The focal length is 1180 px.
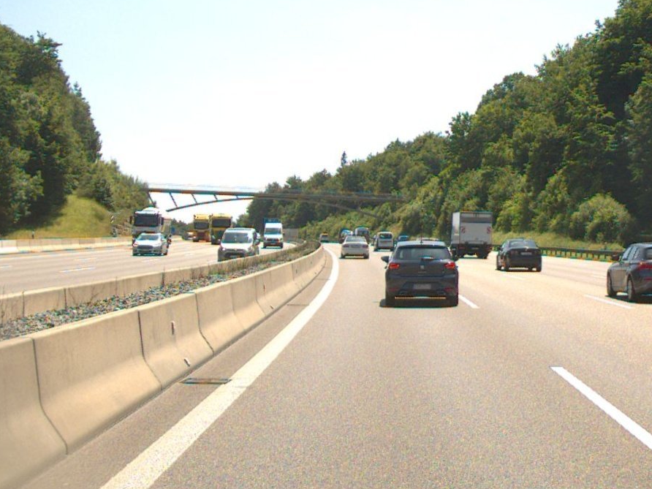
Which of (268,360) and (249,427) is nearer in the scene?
(249,427)

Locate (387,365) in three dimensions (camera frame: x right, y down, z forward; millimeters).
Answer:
(765, 1419, 14507)

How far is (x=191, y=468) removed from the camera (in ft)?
26.4

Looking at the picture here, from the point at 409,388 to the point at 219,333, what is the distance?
16.3ft

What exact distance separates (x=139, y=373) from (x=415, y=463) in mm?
4128

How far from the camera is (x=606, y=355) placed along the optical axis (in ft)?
51.2

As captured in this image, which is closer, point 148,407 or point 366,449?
point 366,449

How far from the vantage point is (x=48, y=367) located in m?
8.74

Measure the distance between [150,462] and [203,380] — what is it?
4768 millimetres

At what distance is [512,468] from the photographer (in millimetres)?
7916

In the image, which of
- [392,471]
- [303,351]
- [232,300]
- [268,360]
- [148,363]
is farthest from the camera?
[232,300]

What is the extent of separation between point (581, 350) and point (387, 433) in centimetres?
740

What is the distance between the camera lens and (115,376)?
10.7m

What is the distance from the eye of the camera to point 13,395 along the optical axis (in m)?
7.88

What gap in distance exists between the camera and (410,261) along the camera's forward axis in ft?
83.1

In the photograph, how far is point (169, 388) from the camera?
40.4ft

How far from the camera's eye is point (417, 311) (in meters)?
25.0

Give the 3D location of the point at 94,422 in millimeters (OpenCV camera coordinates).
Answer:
(-1770, 1300, 9249)

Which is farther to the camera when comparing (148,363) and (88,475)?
(148,363)

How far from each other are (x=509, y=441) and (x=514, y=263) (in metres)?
44.0

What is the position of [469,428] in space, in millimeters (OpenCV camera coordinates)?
(1169, 1432, 9563)

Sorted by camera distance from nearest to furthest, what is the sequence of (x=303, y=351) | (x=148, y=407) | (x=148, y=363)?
(x=148, y=407) → (x=148, y=363) → (x=303, y=351)

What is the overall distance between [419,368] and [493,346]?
3.01 metres
